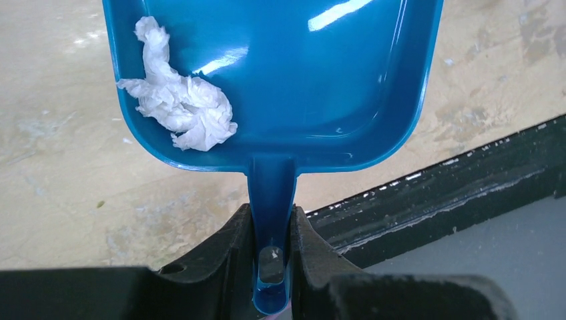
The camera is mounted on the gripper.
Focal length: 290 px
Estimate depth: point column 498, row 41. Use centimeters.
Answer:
~26.5 cm.
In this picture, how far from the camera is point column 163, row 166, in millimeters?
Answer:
~255 mm.
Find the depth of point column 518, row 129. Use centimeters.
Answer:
~32.0 cm.
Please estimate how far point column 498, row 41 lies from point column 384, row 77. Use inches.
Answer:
~8.9 in.
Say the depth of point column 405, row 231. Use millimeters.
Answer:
~345 mm.
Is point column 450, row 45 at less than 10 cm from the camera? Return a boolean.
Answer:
False
